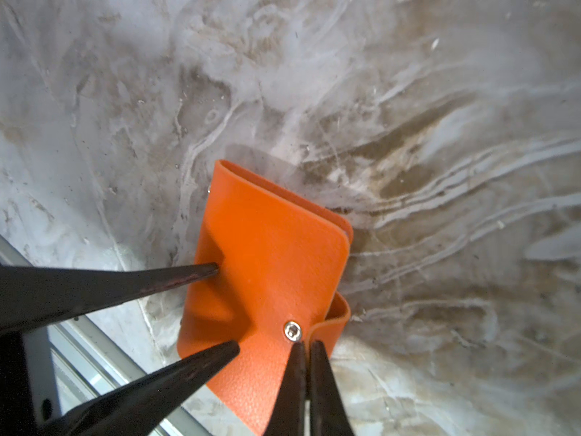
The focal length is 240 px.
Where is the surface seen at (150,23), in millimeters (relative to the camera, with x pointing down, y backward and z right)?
(-94, -131, -71)

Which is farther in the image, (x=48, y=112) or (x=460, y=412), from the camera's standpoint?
(x=48, y=112)

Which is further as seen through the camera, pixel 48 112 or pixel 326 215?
pixel 48 112

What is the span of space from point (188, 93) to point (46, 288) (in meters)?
0.095

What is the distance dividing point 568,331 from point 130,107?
0.221 metres

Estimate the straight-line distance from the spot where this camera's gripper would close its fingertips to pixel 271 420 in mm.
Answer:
35

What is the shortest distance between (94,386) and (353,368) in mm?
232

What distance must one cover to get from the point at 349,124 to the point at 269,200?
4.3 centimetres

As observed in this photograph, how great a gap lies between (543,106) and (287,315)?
0.111 metres

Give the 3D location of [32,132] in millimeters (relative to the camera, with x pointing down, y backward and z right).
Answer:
(-59, -196, -190)

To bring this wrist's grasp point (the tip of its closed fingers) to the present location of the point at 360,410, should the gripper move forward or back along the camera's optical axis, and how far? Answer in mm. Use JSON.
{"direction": "forward", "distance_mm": 21}

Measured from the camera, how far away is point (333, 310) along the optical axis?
0.103m

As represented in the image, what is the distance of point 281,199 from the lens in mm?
97

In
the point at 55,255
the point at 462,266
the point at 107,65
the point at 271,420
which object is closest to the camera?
the point at 271,420

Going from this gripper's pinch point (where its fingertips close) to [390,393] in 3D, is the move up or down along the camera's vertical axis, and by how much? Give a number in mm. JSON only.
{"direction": "down", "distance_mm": 24}

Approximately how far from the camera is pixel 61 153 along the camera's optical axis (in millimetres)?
185

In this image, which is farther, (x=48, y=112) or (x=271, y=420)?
(x=48, y=112)

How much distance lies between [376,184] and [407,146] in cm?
1.7

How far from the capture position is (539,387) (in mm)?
82

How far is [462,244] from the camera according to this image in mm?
86

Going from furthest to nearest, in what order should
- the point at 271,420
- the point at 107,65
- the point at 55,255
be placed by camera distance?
1. the point at 55,255
2. the point at 107,65
3. the point at 271,420

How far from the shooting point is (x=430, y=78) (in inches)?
3.21

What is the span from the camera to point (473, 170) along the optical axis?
0.264 ft

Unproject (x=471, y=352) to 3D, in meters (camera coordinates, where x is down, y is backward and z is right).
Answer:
(0.049, -0.090, 0.071)

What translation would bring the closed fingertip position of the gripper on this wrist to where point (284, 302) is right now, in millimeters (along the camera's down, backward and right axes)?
(-17, -7, -9)

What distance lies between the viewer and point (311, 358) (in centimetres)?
8.3

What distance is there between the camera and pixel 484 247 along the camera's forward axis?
83mm
